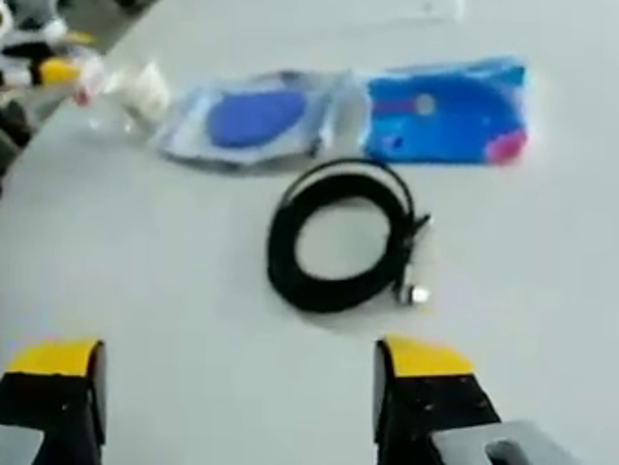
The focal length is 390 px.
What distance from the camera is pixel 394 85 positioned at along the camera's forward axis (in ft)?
0.93

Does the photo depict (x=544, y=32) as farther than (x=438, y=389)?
Yes

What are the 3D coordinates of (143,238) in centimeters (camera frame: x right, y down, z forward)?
(-15.1, 0.9, 33.6)

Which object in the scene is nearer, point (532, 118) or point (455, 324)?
point (455, 324)

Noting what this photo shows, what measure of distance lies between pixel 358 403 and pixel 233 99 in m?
0.32

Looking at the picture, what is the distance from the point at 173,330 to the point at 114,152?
11.27 inches

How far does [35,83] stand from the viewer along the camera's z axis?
1.125 ft

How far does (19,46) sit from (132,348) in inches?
15.62

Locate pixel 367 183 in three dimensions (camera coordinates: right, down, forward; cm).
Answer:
(4.0, -3.3, 26.6)

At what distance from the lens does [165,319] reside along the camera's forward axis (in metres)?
0.28

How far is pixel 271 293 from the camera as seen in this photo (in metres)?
0.26

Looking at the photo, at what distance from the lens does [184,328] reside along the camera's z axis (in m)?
0.27

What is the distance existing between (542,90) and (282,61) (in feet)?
0.94

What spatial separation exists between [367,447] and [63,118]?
71.7 cm

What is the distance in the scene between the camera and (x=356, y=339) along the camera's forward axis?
0.23m

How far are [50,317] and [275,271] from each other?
249 millimetres

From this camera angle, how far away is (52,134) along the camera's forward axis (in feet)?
1.90

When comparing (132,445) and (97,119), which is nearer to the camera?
(132,445)

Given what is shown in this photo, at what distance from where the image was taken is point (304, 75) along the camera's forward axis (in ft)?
1.20

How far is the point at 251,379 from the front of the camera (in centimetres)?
23.2

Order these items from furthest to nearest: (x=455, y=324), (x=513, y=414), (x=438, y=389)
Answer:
(x=455, y=324) > (x=513, y=414) > (x=438, y=389)

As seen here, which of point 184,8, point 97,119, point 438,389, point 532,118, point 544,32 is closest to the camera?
point 438,389

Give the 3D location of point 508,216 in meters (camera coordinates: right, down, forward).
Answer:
(0.130, -0.005, 0.230)
